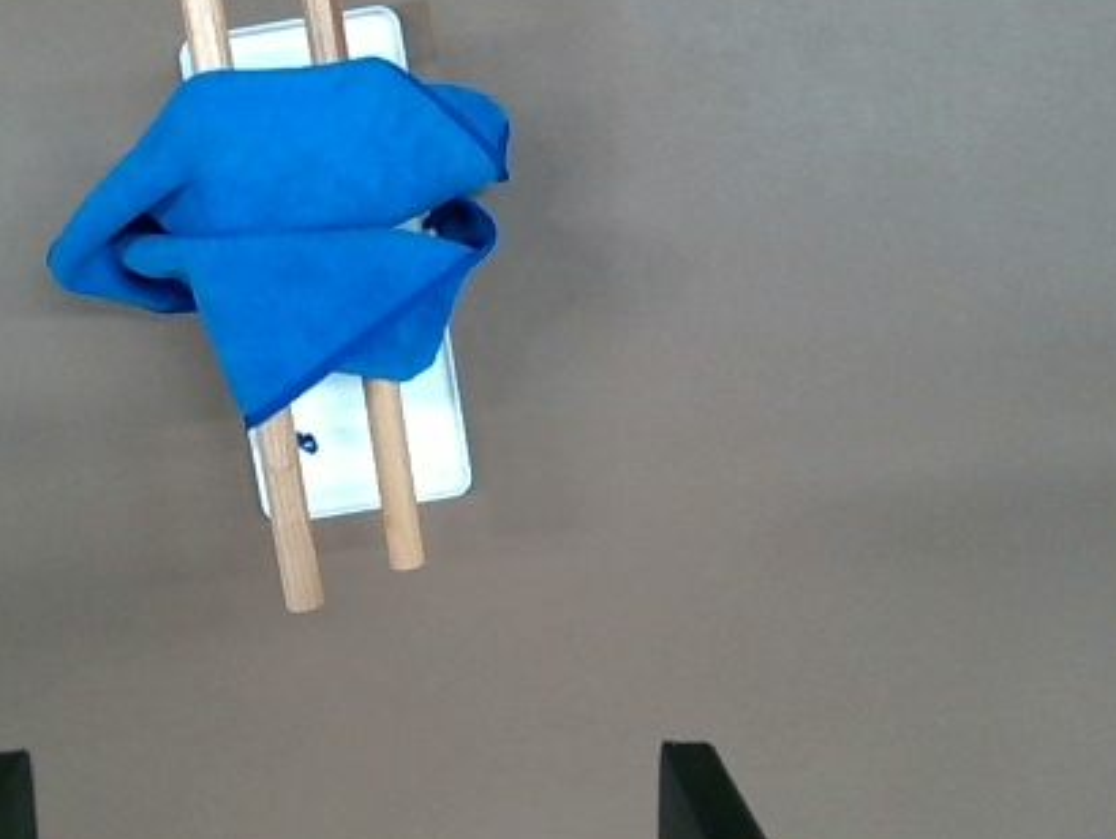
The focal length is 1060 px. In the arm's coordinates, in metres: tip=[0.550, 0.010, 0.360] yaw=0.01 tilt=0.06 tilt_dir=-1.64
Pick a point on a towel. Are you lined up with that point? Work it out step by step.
Towel: pixel (257, 205)
Going straight down, the gripper lands at: (397, 423)
Error right in the image ≈ -0.045 m
Error up in the image ≈ 0.087 m
Image right, in the arm's axes = (cos(yaw), sin(yaw)) = (cos(0.01), sin(0.01)) = (1.000, 0.010)
Image up, in the arm's axes = (-sin(yaw), cos(yaw)) = (-0.010, 1.000)
Move = error right × image right + error up × image up = -0.045 × (1.000, 0.010) + 0.087 × (-0.010, 1.000) = (-0.046, 0.087) m
Goal = tip + move = (0.550, 0.010) + (-0.046, 0.087) = (0.504, 0.097) m
Length of the move = √((-0.046)² + 0.087²) = 0.098 m
Lined up (within 0.02 m)? 0.098 ≥ 0.02, so no
